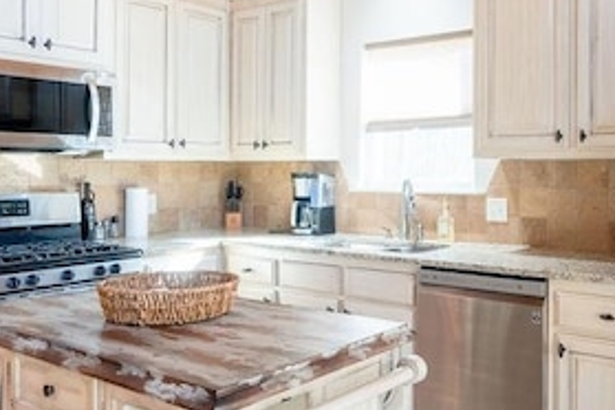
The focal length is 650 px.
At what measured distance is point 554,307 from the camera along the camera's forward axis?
102 inches

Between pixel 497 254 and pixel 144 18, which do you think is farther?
pixel 144 18

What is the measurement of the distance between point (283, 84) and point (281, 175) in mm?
717

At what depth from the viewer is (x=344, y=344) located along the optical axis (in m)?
1.49

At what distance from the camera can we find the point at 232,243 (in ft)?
12.8

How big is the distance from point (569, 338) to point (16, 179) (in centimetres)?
289

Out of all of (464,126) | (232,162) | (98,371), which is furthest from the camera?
(232,162)

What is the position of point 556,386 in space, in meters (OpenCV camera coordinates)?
(1.04, 0.76, 2.61)

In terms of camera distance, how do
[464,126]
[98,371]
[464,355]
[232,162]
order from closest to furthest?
[98,371] → [464,355] → [464,126] → [232,162]

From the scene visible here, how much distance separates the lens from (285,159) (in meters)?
4.18

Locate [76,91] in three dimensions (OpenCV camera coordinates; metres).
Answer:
(-1.11, -0.57, 3.42)

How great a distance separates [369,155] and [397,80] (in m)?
0.50

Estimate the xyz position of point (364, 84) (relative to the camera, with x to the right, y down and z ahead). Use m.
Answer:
(0.37, -0.76, 4.03)

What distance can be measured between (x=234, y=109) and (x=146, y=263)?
1.25 m

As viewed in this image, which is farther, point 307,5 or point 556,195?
point 307,5

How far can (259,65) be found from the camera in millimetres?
4167

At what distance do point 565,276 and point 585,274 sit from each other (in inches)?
3.4

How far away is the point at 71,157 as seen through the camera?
3900mm

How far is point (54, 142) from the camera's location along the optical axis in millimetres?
3344

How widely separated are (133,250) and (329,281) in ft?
3.29

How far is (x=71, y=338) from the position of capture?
5.23ft

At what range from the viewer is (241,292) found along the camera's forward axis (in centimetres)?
392

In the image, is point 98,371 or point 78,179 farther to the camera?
point 78,179
